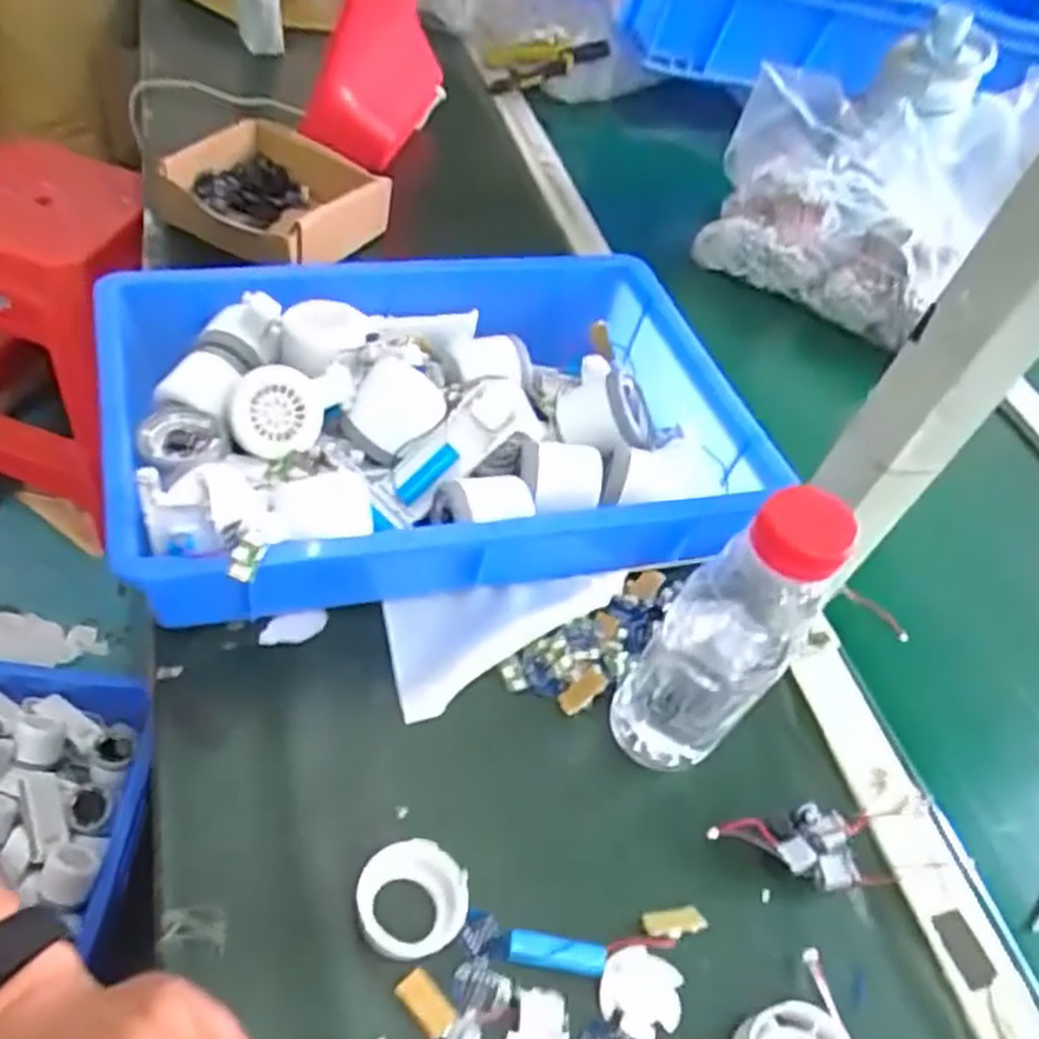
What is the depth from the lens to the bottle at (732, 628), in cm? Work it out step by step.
Opposite edges: (826, 491), (641, 767)
Real size across the line of sight ≈ 17.5 cm
Size in pixels = √((826 - 641)² + (767 - 491)²) = 332 px
Focal length ≈ 810 px
Depth = focal length · real size / size in pixels = 810 · 17.5 / 332 = 42.7 cm
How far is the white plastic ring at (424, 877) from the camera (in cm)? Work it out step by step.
Opposite edges: (411, 838), (411, 963)
Real size across the line of sight ≈ 6.4 cm
Size in pixels = 963 - 838 = 125 px
Depth = focal length · real size / size in pixels = 810 · 6.4 / 125 = 41.5 cm
